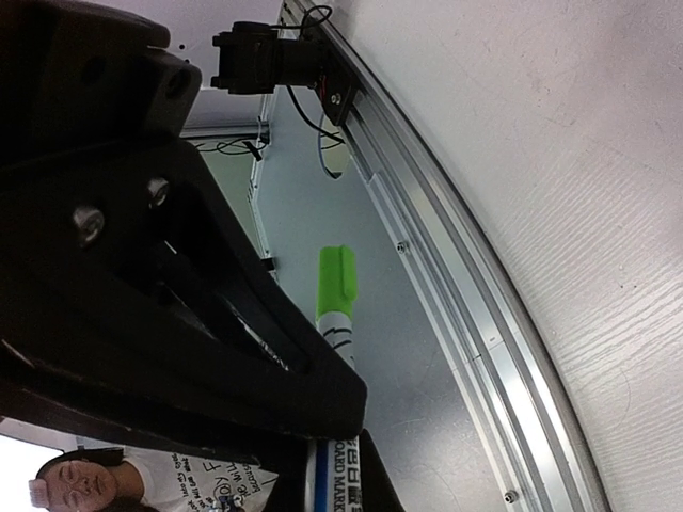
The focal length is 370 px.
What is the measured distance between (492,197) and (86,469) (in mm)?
991

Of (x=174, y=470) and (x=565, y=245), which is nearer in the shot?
(x=565, y=245)

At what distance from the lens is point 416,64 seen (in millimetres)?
303

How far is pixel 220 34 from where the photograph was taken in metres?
0.34

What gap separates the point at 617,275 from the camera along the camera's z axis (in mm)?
166

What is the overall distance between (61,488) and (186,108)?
960 millimetres

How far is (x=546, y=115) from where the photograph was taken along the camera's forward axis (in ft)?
0.64

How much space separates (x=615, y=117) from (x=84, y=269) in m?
0.23

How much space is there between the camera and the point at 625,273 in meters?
0.16

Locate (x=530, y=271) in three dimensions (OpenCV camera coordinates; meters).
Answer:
(0.135, 0.010, 0.227)

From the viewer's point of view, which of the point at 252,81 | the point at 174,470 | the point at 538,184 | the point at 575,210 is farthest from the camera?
the point at 174,470

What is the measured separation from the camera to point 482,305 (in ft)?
0.85

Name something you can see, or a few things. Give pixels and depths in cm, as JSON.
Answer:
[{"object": "capped marker", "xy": [336, 288], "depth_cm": 11.3}]

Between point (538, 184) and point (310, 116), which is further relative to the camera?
point (310, 116)

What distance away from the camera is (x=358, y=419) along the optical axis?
0.224ft

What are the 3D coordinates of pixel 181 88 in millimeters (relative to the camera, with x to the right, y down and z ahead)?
(-36, -40, 76)

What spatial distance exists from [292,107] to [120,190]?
578mm

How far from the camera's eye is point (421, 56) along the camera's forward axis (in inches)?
11.61
